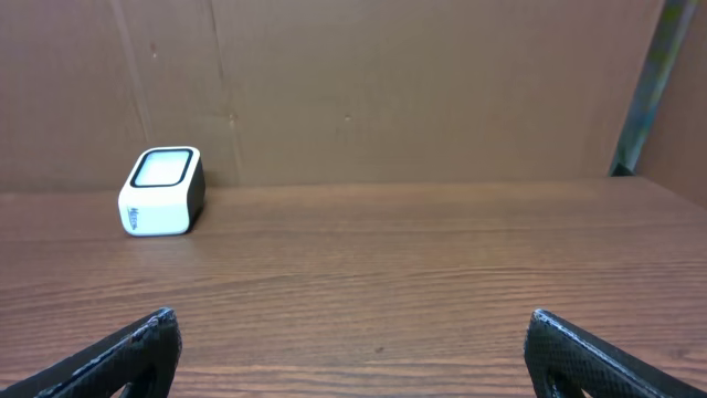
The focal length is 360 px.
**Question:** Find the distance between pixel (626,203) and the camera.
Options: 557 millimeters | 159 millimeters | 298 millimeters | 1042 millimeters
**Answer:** 557 millimeters

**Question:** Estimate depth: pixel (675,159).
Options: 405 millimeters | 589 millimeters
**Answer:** 589 millimeters

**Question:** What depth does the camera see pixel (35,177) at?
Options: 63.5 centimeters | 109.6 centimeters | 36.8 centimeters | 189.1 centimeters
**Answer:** 63.5 centimeters

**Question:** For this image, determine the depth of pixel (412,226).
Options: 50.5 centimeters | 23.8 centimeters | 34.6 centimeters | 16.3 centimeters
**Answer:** 50.5 centimeters

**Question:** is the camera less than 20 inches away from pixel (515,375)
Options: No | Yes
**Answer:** Yes

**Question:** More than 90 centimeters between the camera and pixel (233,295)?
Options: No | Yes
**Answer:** No

